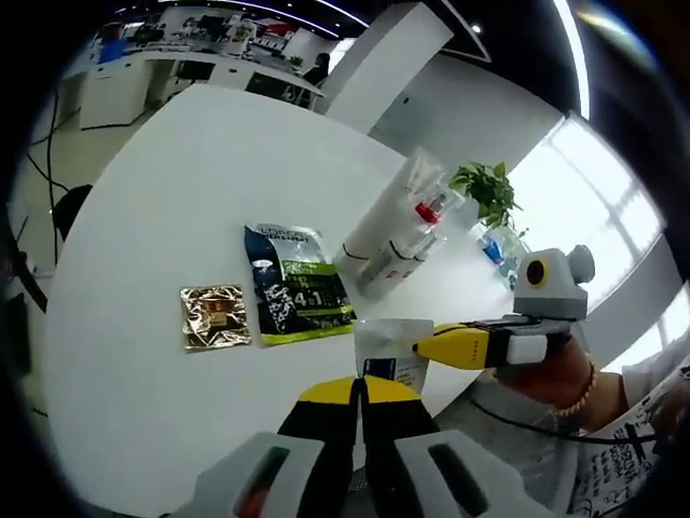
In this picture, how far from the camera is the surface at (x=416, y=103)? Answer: Depth: 252.4 cm.
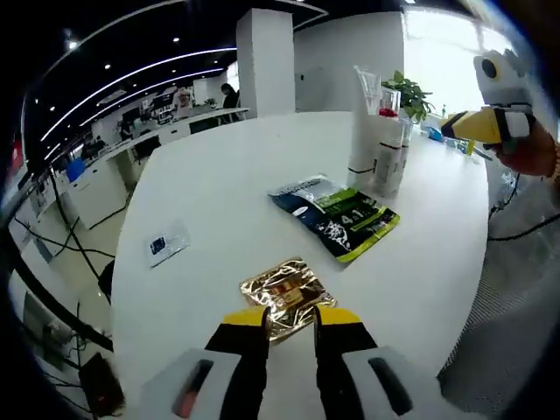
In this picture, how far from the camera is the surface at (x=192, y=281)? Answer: Depth: 16.0 cm.
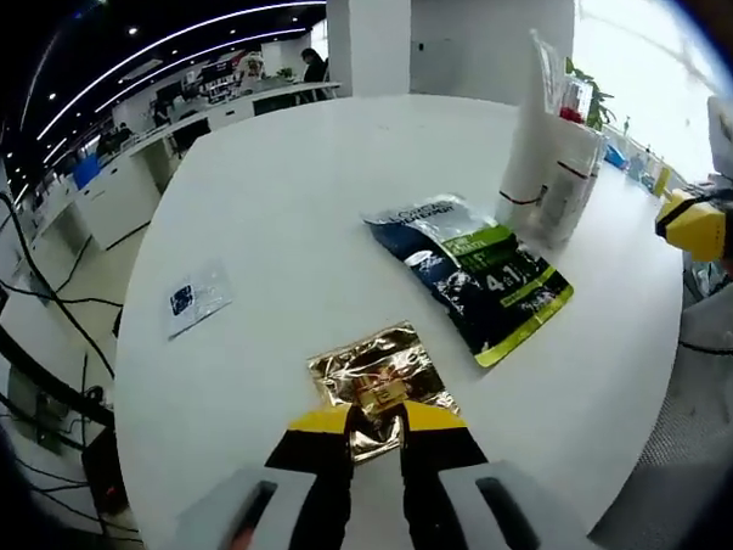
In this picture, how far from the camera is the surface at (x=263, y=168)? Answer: Depth: 34.1 cm.
